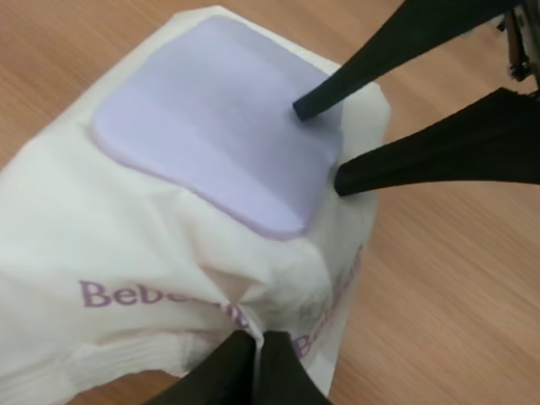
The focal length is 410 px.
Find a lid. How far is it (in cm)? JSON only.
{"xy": [219, 123], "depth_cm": 13.6}
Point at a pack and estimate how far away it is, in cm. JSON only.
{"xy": [122, 263], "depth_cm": 11.1}
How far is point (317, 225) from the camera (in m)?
0.137
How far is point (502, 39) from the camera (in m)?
0.574
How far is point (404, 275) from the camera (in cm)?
24.2
